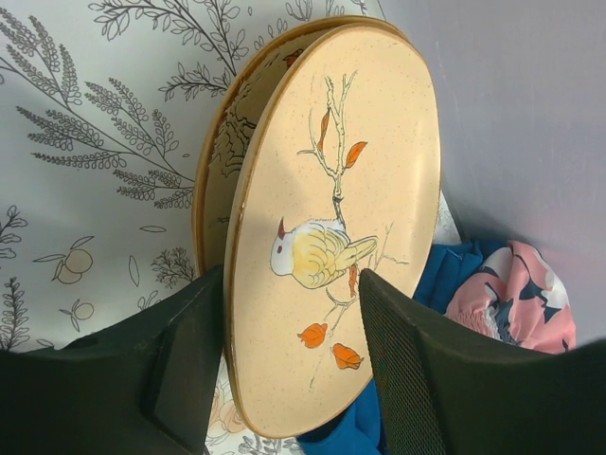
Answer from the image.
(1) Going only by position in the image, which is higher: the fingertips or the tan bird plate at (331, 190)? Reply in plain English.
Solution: The tan bird plate at (331, 190) is higher in the image.
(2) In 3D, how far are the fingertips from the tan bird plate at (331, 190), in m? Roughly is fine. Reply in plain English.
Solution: From the end effector fingertips to the tan bird plate at (331, 190) it is 0.05 m.
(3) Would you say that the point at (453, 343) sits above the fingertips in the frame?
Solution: No.
